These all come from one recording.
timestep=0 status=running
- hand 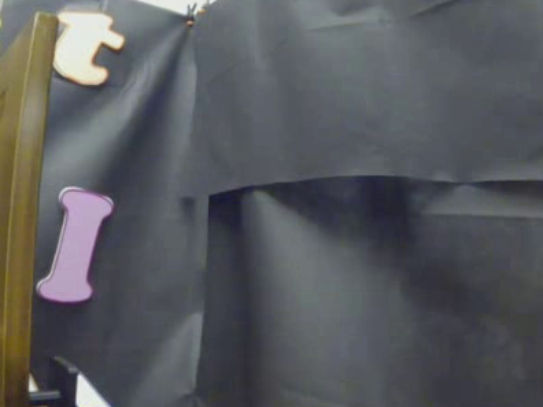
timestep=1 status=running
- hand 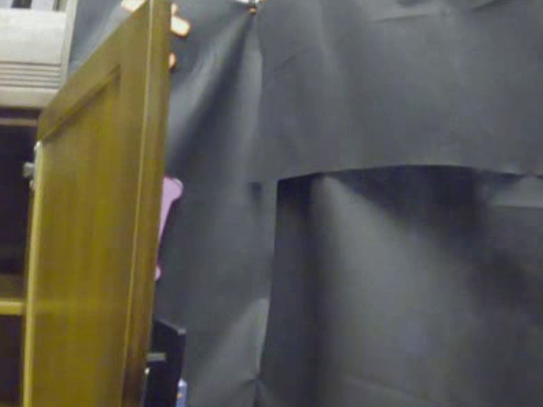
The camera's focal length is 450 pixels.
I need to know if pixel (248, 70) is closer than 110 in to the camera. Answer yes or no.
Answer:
yes
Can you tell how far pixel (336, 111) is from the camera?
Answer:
about 36.3 in
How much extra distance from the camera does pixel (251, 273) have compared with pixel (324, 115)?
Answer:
about 9.0 in
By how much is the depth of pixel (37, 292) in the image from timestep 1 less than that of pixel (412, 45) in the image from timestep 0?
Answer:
15.3 in
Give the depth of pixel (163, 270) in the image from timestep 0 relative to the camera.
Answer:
about 43.9 in
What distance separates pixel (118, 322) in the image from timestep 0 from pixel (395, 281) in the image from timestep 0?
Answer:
about 28.1 in
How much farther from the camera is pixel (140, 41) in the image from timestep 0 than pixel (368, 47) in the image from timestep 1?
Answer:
14.2 in
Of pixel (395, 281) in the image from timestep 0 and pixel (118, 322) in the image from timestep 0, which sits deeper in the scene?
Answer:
pixel (118, 322) in the image from timestep 0
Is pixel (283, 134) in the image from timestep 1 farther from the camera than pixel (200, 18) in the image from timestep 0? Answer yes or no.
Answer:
no
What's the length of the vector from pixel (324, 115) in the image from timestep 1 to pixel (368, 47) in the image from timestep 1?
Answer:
about 8.1 in
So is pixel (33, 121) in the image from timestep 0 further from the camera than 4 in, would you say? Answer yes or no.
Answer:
yes
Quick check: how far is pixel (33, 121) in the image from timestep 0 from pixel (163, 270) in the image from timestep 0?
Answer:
about 40.4 in
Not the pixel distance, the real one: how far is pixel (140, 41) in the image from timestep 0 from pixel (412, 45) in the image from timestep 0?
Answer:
about 33.0 in
